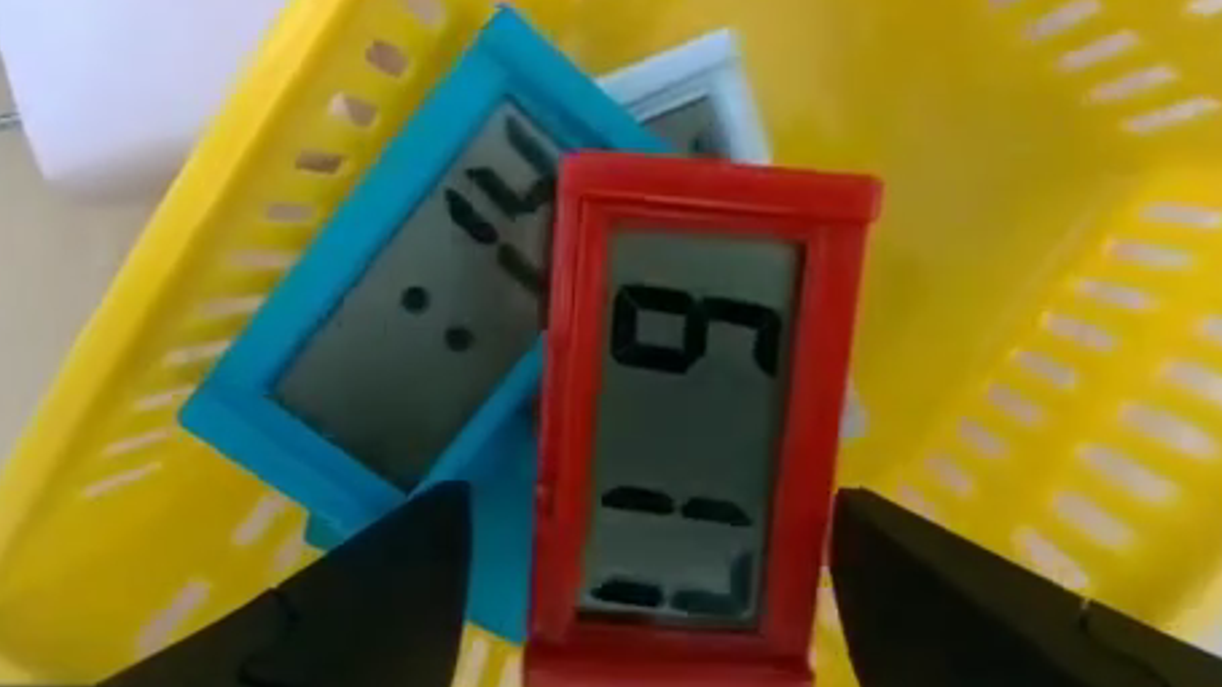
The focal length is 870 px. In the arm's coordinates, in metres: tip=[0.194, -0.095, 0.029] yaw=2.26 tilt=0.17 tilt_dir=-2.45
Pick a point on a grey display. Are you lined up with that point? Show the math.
Grey display: at (691, 428)
Going straight down, the gripper lands at: (647, 522)
Gap right in the picture ≈ 0.004 m
Gap up in the picture ≈ 0.015 m
Picture right, in the arm's axes = (cos(yaw), sin(yaw)) = (cos(2.26), sin(2.26)) = (-0.636, 0.772)
Picture up, in the arm's axes = (-sin(yaw), cos(yaw)) = (-0.772, -0.636)
Move = gap right × picture right + gap up × picture up = 0.004 × (-0.636, 0.772) + 0.015 × (-0.772, -0.636) = (-0.014, -0.006) m
New position = tip + move = (0.194, -0.095) + (-0.014, -0.006) = (0.180, -0.101) m
Distance to move = √((-0.014)² + (-0.006)²) = 0.015 m
Lined up (within 0.02 m)? 0.015 < 0.02, so yes
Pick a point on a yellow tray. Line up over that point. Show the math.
Yellow tray: at (1097, 232)
Going straight down, the gripper lands at: (647, 522)
Gap right in the picture ≈ 0.073 m
Gap up in the picture ≈ 0.036 m
Picture right, in the arm's axes = (cos(yaw), sin(yaw)) = (cos(2.26), sin(2.26)) = (-0.636, 0.772)
Picture up, in the arm's axes = (-sin(yaw), cos(yaw)) = (-0.772, -0.636)
Move = gap right × picture right + gap up × picture up = 0.073 × (-0.636, 0.772) + 0.036 × (-0.772, -0.636) = (-0.074, 0.033) m
New position = tip + move = (0.194, -0.095) + (-0.074, 0.033) = (0.120, -0.062) m
Distance to move = √((-0.074)² + 0.033²) = 0.081 m
Lined up before the move (within 0.02 m)? 0.081 ≥ 0.02, so no
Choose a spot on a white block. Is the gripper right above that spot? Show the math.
White block: at (132, 25)
Going straight down, the gripper lands at: (647, 522)
Gap right in the picture ≈ -0.065 m
Gap up in the picture ≈ 0.063 m
Picture right, in the arm's axes = (cos(yaw), sin(yaw)) = (cos(2.26), sin(2.26)) = (-0.636, 0.772)
Picture up, in the arm's axes = (-sin(yaw), cos(yaw)) = (-0.772, -0.636)
Move = gap right × picture right + gap up × picture up = -0.065 × (-0.636, 0.772) + 0.063 × (-0.772, -0.636) = (-0.007, -0.090) m
New position = tip + move = (0.194, -0.095) + (-0.007, -0.090) = (0.187, -0.185) m
Distance to move = √((-0.007)² + (-0.090)²) = 0.090 m
Lined up (within 0.02 m)? 0.090 ≥ 0.02, so no
